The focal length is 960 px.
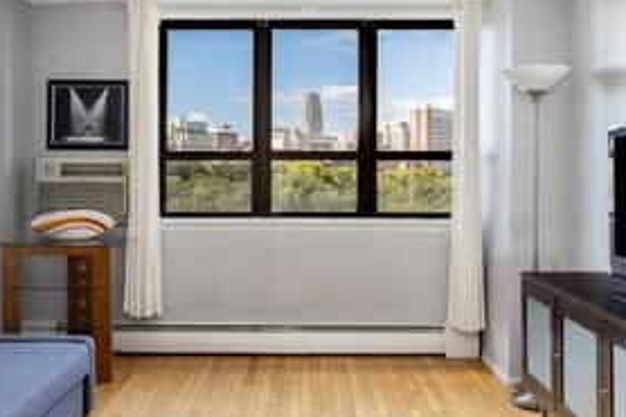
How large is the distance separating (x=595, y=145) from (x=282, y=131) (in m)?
2.28

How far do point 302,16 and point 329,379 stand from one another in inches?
93.6

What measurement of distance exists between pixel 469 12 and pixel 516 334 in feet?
6.57

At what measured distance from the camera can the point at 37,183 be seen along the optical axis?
6.09m

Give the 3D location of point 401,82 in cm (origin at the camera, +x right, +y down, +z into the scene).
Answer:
(58, -82, 641)

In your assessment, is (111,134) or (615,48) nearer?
(615,48)

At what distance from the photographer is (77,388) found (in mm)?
4190

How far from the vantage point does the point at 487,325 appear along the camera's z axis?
6.03 metres

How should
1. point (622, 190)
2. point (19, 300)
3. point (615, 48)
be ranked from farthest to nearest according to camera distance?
point (19, 300), point (615, 48), point (622, 190)

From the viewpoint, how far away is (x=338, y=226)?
245 inches

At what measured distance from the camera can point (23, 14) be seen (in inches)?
244

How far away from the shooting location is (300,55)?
6.43 meters

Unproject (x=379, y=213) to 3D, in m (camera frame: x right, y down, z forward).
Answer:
(0.44, 0.04, 6.37)

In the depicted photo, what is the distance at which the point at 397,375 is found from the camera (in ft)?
18.6

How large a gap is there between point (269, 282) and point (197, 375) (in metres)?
0.87

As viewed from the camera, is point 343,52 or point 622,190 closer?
point 622,190

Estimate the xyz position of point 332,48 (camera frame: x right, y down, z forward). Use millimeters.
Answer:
(124, -1040, 6437)

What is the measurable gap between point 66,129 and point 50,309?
1.17 metres

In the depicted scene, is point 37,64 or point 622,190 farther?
point 37,64

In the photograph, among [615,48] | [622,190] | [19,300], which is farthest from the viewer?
[19,300]

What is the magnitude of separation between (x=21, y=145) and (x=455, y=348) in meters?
3.07

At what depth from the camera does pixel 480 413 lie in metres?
4.72

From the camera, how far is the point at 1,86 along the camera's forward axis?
18.9 feet
